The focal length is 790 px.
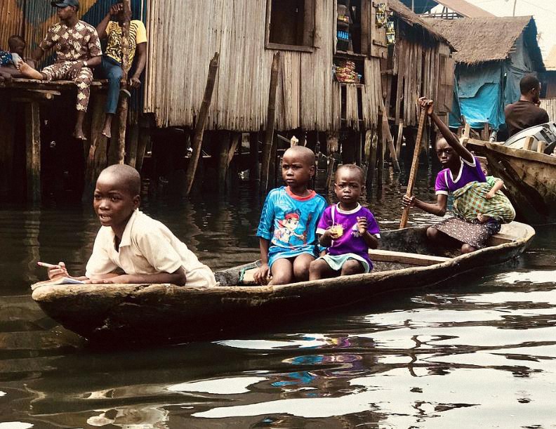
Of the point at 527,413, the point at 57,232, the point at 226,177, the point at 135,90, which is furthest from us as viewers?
the point at 226,177

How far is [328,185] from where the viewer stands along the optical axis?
1473 centimetres

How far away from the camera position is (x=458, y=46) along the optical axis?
26109 mm

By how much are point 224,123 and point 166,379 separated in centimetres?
910

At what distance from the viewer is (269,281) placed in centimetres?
543

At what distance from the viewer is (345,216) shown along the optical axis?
17.5 feet

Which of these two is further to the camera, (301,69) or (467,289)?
(301,69)

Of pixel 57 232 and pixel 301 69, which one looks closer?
pixel 57 232

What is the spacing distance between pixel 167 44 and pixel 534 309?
758cm

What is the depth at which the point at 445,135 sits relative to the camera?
22.8 feet

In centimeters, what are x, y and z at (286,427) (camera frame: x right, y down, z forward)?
(3, 84, 310)

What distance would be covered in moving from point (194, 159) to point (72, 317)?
26.6ft

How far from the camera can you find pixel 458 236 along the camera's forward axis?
23.8 ft

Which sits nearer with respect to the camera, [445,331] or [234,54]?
[445,331]

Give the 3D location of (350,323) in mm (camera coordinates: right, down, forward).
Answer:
(461, 690, 4988)

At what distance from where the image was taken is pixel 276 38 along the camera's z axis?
49.6 ft

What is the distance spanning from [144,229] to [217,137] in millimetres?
10575

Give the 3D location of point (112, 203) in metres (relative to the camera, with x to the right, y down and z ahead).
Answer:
(-0.84, -0.06, 4.02)

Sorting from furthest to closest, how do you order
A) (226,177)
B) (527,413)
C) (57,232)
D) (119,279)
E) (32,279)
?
(226,177), (57,232), (32,279), (119,279), (527,413)

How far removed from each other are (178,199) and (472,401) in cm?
935

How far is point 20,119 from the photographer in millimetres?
11938

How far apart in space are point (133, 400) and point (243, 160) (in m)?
13.8

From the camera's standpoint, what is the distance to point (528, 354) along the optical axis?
4.20m
